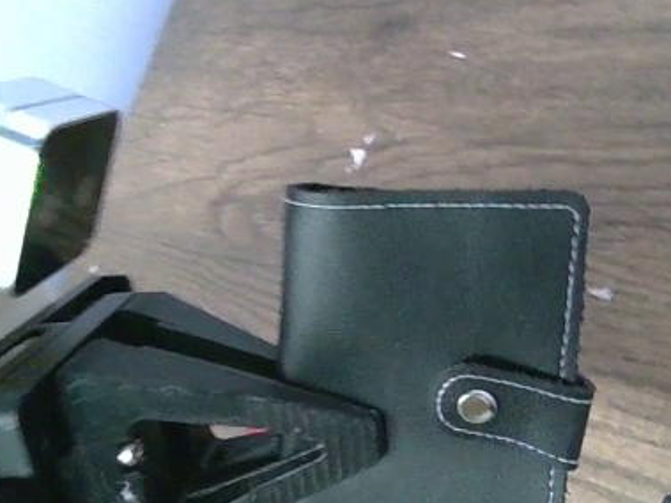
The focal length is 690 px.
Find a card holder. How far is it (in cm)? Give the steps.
Location: (425, 367)
Endpoints: (291, 380), (592, 389)
Apparent size = sqrt((592 - 291)^2 + (389 - 380)^2) = 301 px
Physical size ≈ 7.8 cm
Depth = focal length * physical size / apparent size = 690 * 7.8 / 301 = 17.9 cm
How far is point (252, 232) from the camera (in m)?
0.488
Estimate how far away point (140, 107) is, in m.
0.669
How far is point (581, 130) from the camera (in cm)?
33.8
